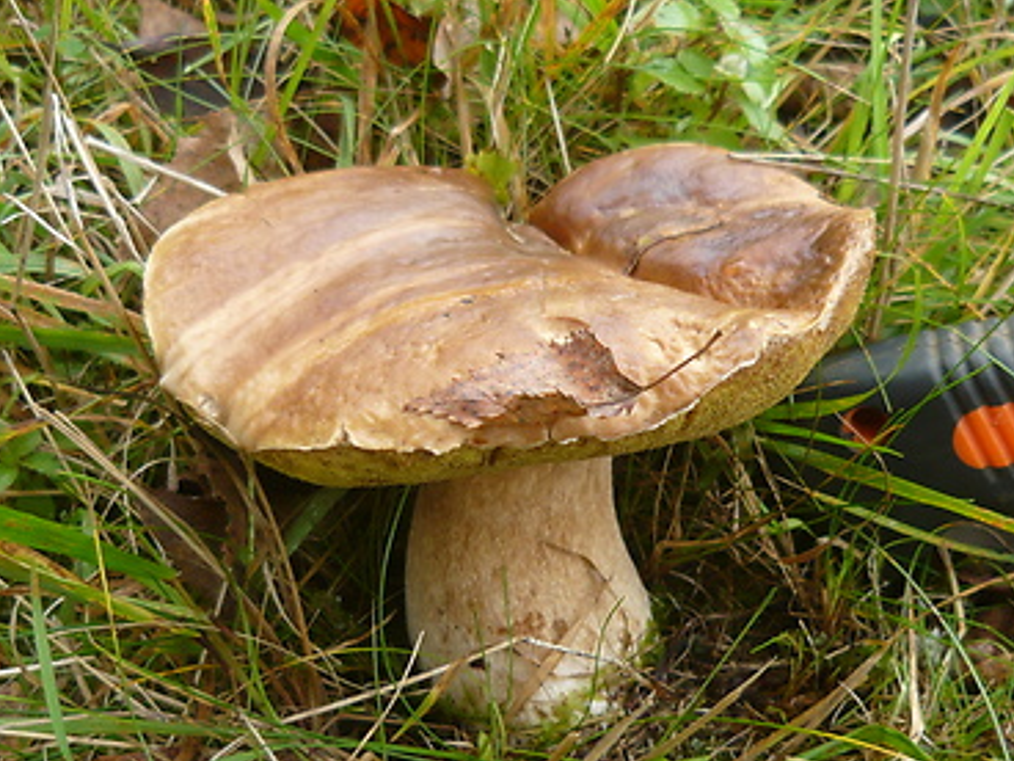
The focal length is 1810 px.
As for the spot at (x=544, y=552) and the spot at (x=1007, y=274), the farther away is the spot at (x=1007, y=274).
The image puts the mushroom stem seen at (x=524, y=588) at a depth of 370 millimeters.
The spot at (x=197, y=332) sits 328 millimeters from the camera.
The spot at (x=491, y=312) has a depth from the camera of 312 millimeters.
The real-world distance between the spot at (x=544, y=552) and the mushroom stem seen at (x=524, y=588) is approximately 8 millimeters.
